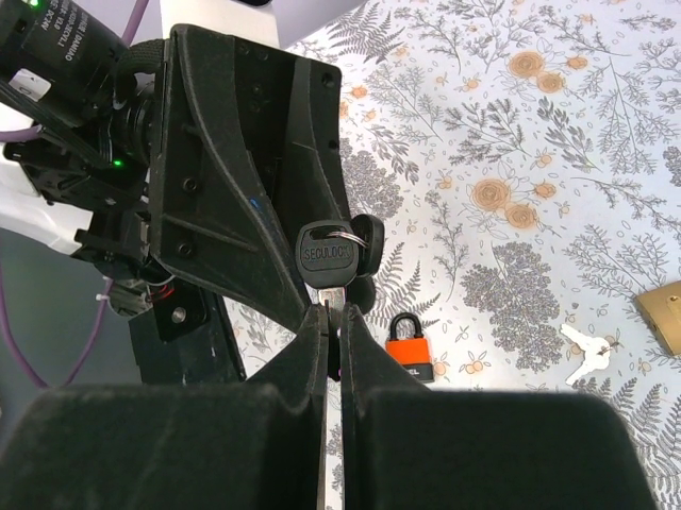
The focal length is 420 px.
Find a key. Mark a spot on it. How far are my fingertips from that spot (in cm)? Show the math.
Where the fingertips would meet: at (337, 313), depth: about 14.9 cm
Key: at (367, 227), depth: about 14.0 cm
Ahead = object depth - fingertip depth = 14.0 - 14.9 = -0.9 cm
Right of the fingertips: about 1.0 cm
Down from the fingertips: about -3.0 cm
Total distance = sqrt(ahead^2 + right^2 + down^2) = sqrt((-0.9)^2 + 1.0^2 + (-3.0)^2) = 3.3 cm
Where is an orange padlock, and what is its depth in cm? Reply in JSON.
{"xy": [410, 351], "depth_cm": 40.8}
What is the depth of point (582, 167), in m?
0.44
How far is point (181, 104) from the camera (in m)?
0.17
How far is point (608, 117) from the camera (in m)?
0.45
